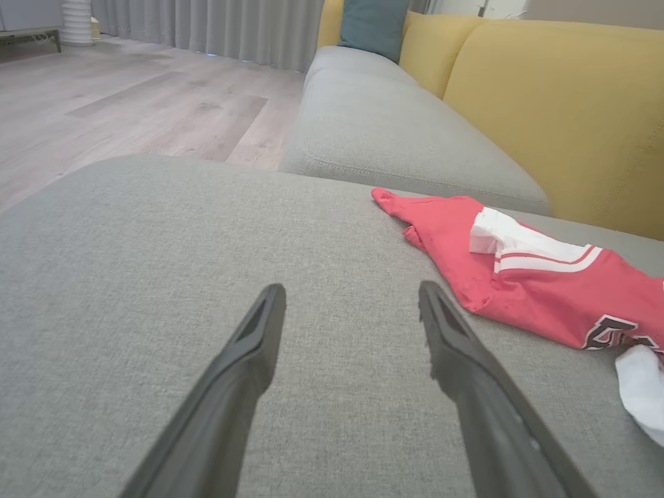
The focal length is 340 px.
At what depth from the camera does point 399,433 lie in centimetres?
17.9

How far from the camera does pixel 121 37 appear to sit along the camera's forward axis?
3263 mm

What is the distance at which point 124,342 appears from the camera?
7.88 inches

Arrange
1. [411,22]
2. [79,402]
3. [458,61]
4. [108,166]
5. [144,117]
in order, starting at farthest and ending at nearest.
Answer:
[411,22], [144,117], [458,61], [108,166], [79,402]

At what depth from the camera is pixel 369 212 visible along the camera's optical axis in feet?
1.23

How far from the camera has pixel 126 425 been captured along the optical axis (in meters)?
0.17

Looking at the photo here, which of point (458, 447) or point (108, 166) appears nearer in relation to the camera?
point (458, 447)

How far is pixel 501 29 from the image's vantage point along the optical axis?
1.12 metres

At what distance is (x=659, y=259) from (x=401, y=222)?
372mm

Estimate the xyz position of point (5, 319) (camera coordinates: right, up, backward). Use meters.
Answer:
(-0.198, -0.043, -0.204)

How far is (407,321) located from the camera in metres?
0.24

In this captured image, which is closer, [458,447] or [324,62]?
[458,447]

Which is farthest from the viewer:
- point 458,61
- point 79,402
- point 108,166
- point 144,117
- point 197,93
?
point 197,93

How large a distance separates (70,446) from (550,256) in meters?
0.36

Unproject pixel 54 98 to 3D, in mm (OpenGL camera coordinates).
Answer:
(-1288, 699, -1605)

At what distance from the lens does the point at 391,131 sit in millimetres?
726

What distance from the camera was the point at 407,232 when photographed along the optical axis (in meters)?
0.33

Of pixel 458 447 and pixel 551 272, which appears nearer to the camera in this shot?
pixel 458 447

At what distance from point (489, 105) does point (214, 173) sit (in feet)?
3.34

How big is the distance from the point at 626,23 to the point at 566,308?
1.24 m

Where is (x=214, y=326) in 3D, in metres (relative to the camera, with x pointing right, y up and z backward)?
(-0.075, -0.050, -0.217)

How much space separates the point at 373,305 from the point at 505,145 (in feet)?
2.95

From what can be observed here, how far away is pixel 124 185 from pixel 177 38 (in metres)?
3.70
